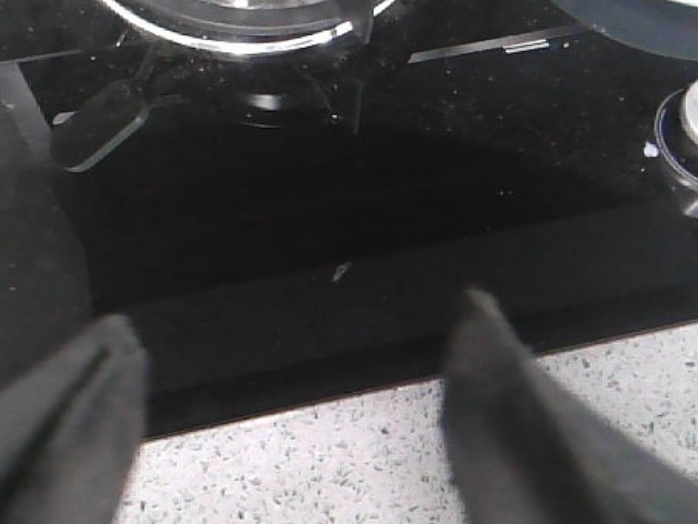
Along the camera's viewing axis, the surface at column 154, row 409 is 26.6 centimetres out.
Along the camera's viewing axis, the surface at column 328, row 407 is 27.5 centimetres out.
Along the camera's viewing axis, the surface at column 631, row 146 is 32.4 centimetres out.
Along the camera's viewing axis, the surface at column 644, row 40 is 34.8 centimetres out.
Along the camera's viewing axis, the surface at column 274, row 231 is 29.6 centimetres out.
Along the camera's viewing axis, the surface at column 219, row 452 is 26.5 centimetres out.
